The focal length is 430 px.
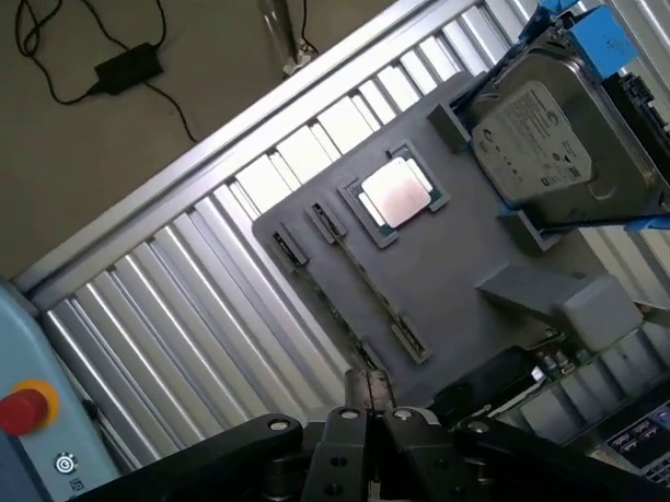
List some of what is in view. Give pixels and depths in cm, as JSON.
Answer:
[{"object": "hard drive", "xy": [551, 136], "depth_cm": 23.0}, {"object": "slatted counter", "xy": [201, 289], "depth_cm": 34.6}, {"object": "grey holder", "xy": [463, 244], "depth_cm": 33.5}, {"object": "CPU", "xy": [396, 194], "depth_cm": 32.0}]

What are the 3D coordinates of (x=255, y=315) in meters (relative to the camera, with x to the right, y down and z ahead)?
(-0.064, 0.052, 0.346)

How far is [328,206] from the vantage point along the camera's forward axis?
0.332 metres

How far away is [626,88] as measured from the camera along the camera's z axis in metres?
0.185

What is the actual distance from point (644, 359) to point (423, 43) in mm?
310

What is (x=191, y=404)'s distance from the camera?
347 millimetres

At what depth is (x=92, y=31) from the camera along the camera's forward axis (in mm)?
1171

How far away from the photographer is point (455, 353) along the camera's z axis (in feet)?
1.107

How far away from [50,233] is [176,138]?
44.7cm

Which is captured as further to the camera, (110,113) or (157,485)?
(110,113)

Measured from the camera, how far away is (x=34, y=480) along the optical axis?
1.015 ft

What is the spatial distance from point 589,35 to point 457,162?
15.7cm

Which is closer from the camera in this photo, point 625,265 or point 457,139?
point 457,139

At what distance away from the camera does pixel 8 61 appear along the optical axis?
3.873ft

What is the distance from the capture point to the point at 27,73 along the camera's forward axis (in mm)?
1179

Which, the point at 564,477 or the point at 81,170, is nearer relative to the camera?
the point at 564,477

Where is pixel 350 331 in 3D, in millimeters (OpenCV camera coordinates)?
(12, 63, 334)

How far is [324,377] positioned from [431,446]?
0.863 ft
